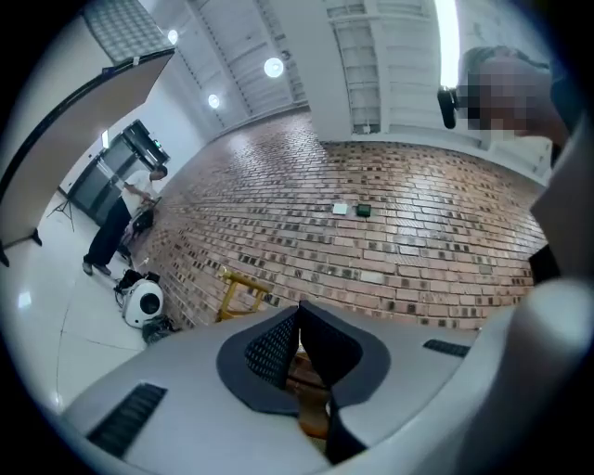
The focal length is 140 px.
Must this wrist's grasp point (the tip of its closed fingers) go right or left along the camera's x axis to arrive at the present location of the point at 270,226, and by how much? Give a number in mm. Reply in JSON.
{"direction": "left", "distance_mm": 211}

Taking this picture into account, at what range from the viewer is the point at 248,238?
3.303ft

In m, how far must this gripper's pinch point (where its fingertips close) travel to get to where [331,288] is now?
0.619

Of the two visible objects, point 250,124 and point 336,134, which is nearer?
point 336,134

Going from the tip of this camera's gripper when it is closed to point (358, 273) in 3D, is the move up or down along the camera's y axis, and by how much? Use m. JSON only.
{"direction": "down", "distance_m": 0.146}

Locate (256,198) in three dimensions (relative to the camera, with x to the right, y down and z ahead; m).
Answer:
(-0.386, -0.325, 1.245)

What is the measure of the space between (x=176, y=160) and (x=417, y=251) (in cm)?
634.4

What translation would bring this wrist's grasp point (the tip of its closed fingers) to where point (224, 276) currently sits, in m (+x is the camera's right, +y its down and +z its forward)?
(-0.227, 0.074, 0.266)

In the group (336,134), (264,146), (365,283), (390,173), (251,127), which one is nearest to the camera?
(365,283)

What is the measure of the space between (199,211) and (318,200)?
57.15 inches

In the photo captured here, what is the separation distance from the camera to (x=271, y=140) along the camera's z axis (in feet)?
6.787

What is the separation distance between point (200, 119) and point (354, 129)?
6.080 meters

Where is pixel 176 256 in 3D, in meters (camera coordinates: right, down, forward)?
(-1.276, 0.237, 1.190)

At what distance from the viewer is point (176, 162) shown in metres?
3.667

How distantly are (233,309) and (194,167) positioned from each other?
153.50 inches

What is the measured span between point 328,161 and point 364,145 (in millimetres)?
486

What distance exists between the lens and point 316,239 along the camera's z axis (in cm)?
84.0

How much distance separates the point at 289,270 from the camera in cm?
78.4

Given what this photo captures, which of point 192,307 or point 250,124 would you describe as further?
point 250,124

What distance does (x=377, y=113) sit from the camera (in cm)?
128.8

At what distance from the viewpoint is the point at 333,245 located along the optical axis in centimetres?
78.9

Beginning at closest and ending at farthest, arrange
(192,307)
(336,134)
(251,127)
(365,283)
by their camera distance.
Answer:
(365,283)
(192,307)
(336,134)
(251,127)

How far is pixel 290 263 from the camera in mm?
804

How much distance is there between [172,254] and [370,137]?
261.1cm

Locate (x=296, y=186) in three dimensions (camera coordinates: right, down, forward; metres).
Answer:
(-0.016, -0.418, 1.176)

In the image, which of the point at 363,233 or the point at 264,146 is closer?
the point at 363,233

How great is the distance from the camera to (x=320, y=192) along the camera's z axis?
1050mm
